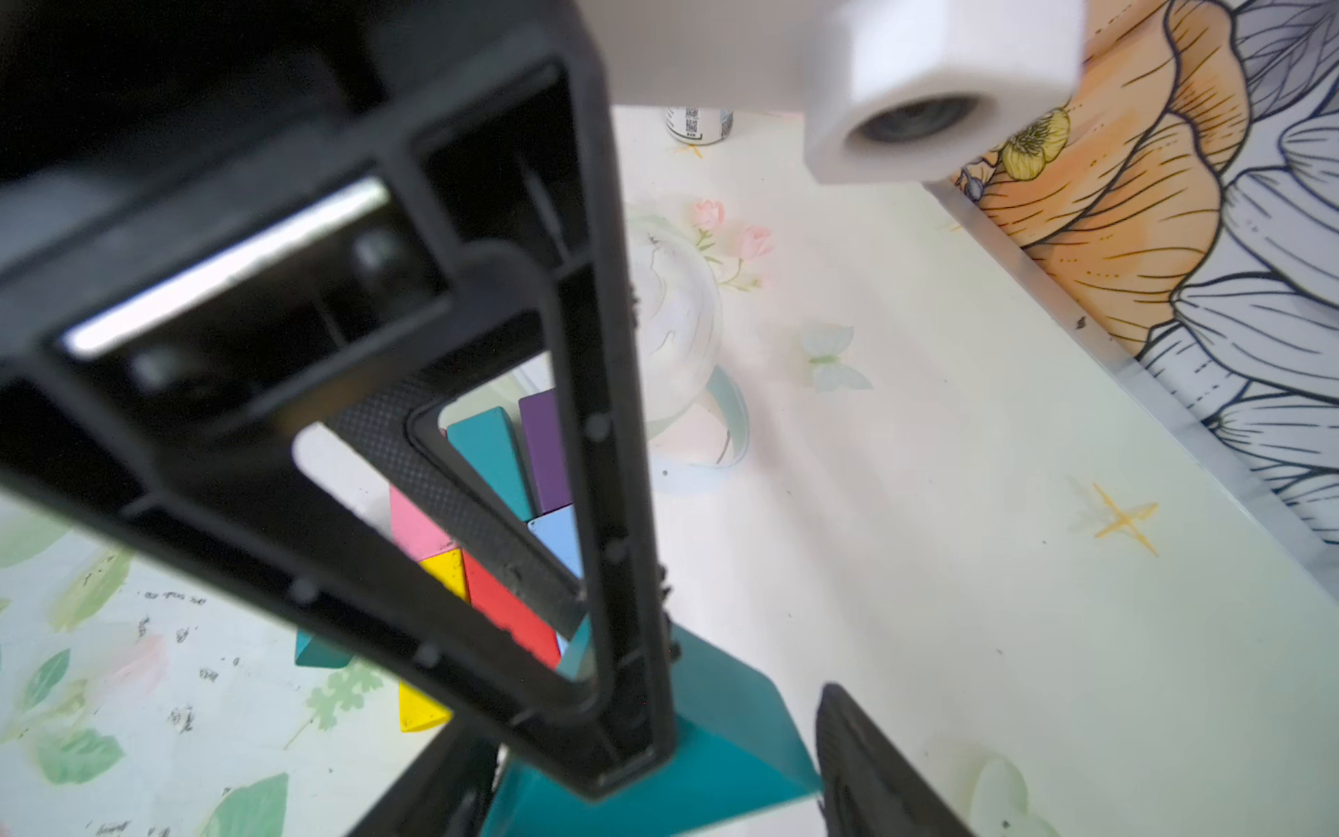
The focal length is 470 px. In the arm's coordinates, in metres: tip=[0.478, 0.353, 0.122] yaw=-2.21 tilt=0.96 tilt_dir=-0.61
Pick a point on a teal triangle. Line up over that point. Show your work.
Teal triangle: pixel (741, 768)
Going straight down, the gripper lands at: (660, 705)
Error right in the picture ≈ 0.014 m
Error up in the picture ≈ -0.009 m
Picture right, in the arm's axes = (cos(yaw), sin(yaw)) = (cos(-2.21), sin(-2.21)) = (-0.597, -0.803)
Picture up, in the arm's axes = (-sin(yaw), cos(yaw)) = (0.803, -0.597)
Move = error right × picture right + error up × picture up = 0.014 × (-0.597, -0.803) + (-0.009) × (0.803, -0.597) = (-0.016, -0.006) m
Target = tip + move = (0.478, 0.353) + (-0.016, -0.006) = (0.462, 0.347) m
Length of the move = √((-0.016)² + (-0.006)²) = 0.017 m
Lined up before moving (within 0.02 m)? 0.017 < 0.02, so yes
